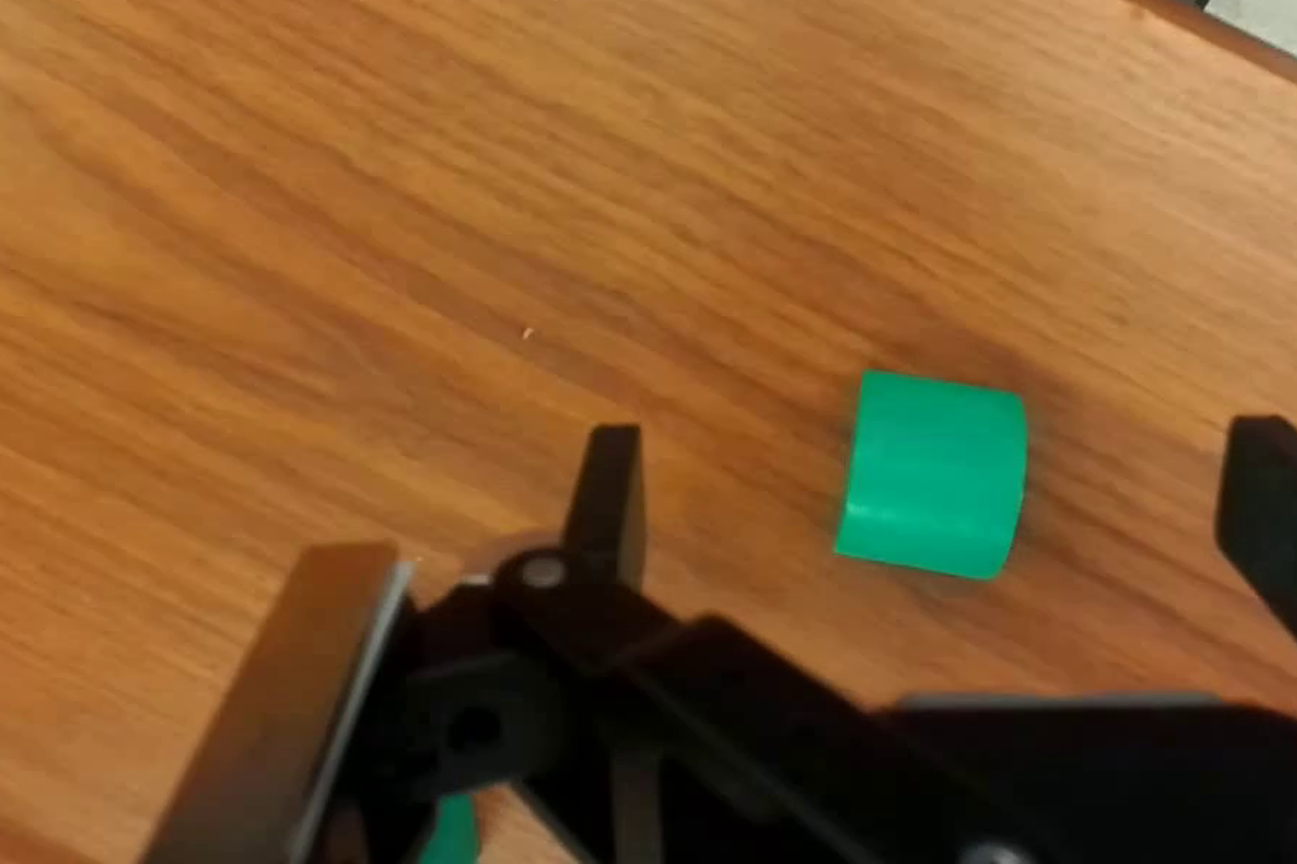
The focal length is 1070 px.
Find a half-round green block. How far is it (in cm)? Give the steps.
Pixel: (931, 475)
Endpoints: (920, 570), (951, 381)
Size in pixels = sqrt((951 - 920)**2 + (570 - 381)**2) = 192 px
True size ~ 3.4 cm
Distance from the camera = focal length * true size / size in pixels = 1070 * 3.4 / 192 = 18.9 cm
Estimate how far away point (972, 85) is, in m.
0.19
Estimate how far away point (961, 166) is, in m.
0.19
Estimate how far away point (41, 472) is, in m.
0.21
